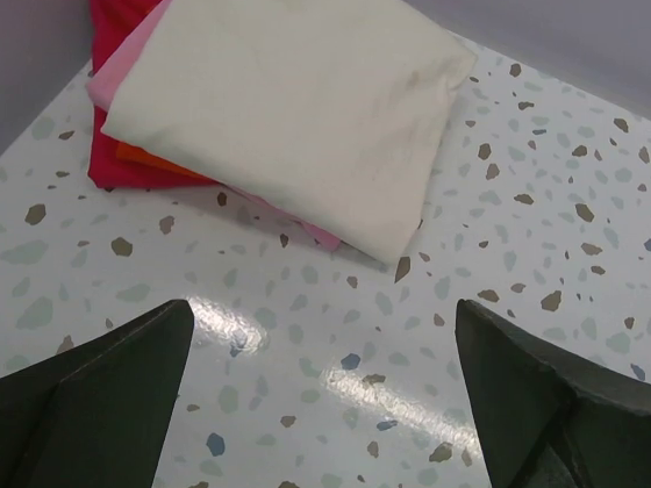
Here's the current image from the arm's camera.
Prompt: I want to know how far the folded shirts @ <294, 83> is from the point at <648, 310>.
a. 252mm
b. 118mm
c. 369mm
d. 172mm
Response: c

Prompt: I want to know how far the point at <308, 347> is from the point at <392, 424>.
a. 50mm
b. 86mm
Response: b

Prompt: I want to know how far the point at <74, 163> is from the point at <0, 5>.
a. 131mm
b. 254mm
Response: a

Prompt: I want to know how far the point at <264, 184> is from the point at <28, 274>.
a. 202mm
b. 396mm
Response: a

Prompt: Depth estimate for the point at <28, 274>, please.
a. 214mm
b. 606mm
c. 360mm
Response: c

